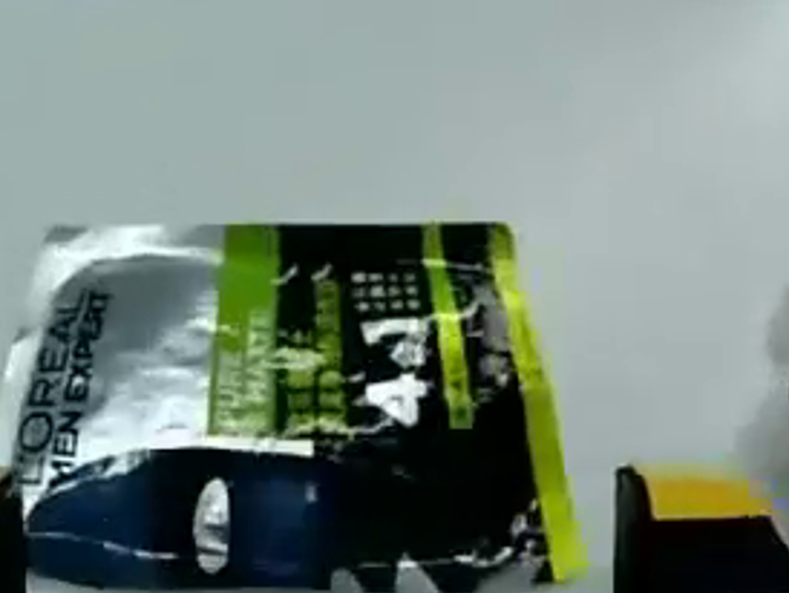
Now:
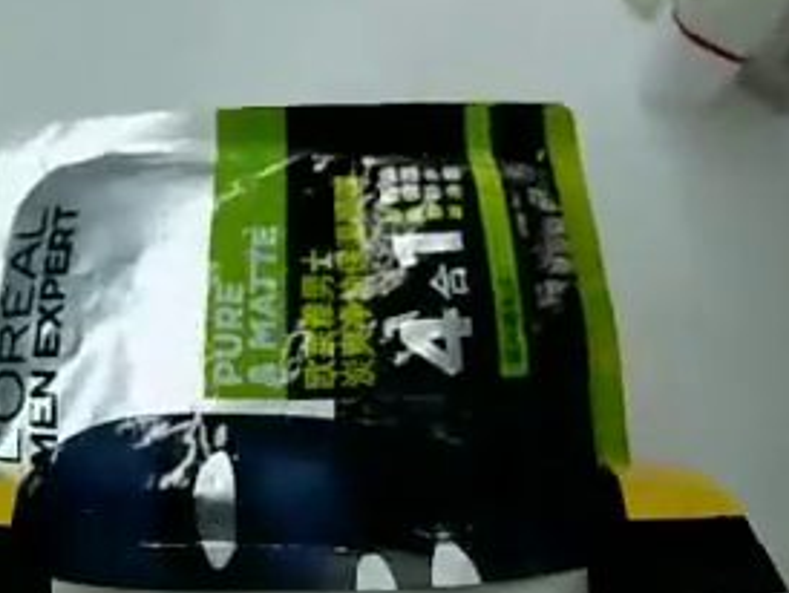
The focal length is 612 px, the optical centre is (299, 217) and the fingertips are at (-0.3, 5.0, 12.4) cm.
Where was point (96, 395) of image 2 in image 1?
[114, 434]
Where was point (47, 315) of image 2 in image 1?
[78, 370]
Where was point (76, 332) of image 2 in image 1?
[102, 384]
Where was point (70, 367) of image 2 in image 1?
[94, 411]
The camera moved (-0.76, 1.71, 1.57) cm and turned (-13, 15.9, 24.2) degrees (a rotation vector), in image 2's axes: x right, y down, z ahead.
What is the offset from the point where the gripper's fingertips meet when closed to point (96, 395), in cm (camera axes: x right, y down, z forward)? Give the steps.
In image 1: (114, 434)
Lens distortion: too large to triangulate
Depth: about 12.9 cm
Right of the camera: about -4.6 cm
Down from the camera: about 4.0 cm
Offset = (right, down, depth) - fingertips = (-4.6, 4.0, 12.9) - (-0.3, 5.0, 12.4) = (-4.3, -1.0, 0.5) cm
Between the fingers? maybe
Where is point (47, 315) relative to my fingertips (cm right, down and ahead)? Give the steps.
In image 1: (78, 370)
Lens distortion: too large to triangulate
Depth: about 13.8 cm
Right of the camera: about -6.1 cm
Down from the camera: about 2.4 cm
Offset = (right, down, depth) - fingertips = (-6.1, 2.4, 13.8) - (-0.3, 5.0, 12.4) = (-5.8, -2.6, 1.4) cm
Between the fingers? no
